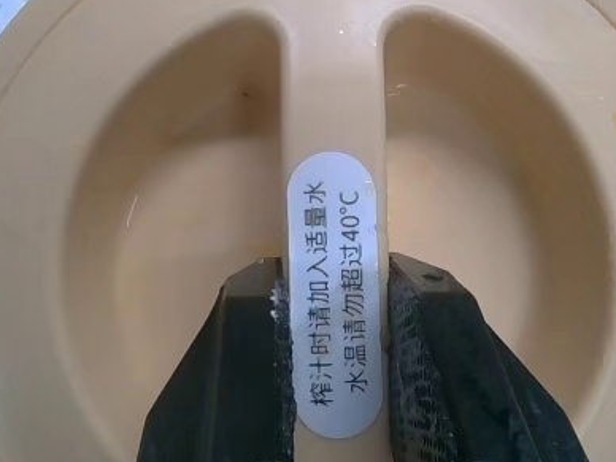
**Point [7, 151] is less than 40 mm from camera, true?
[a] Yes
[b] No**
[b] No

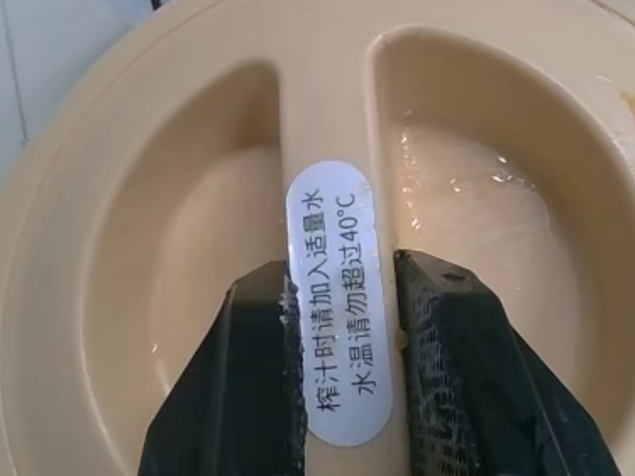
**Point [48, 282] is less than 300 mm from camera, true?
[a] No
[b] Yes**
[b] Yes

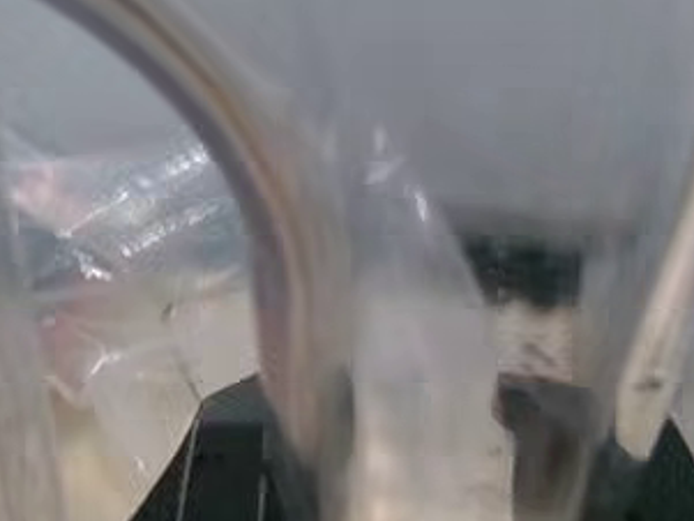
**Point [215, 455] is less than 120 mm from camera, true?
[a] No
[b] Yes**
[b] Yes

